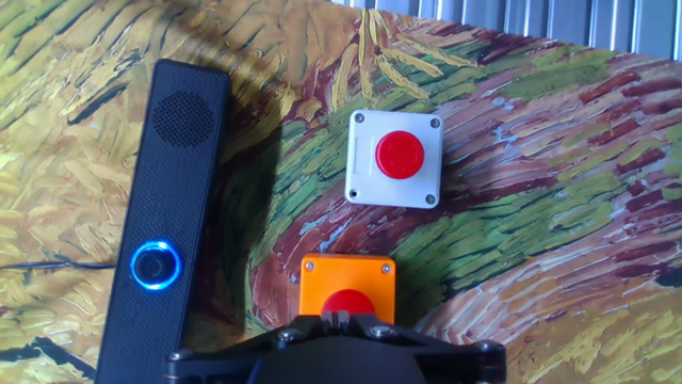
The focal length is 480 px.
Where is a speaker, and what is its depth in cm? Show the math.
Position in the image: (185, 117)
Edges: (126, 220), (201, 234)
Span in pixels = √((201 − 126)² + (234 − 220)²) = 76 px
Real span ≈ 5.8 cm
Depth = focal length × real span / span in pixels = 480 × 5.8 / 76 = 36.6 cm
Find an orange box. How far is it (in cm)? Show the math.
Position in the image: (333, 272)
Edges: (300, 285), (394, 289)
Span in pixels = √((394 − 300)² + (289 − 285)²) = 94 px
Real span ≈ 7.1 cm
Depth = focal length × real span / span in pixels = 480 × 7.1 / 94 = 36.3 cm
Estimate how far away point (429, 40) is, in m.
0.434
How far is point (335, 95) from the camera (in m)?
0.430
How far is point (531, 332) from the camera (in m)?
0.424
